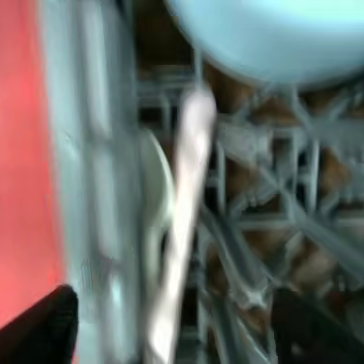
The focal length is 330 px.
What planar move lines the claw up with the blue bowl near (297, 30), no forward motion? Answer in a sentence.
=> Pointing the fingers straight at the blue bowl near (297, 30) calls for a shift of 4cm to the right and 7cm up.
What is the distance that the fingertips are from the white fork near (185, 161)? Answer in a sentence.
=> The white fork near (185, 161) is located 8cm from the end effector's fingertips.
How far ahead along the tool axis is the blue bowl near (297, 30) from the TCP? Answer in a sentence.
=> Counting only the direction the gripper points, the blue bowl near (297, 30) is ahead of the jaw tips by 4cm.
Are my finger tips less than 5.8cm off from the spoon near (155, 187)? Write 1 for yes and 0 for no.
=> 0
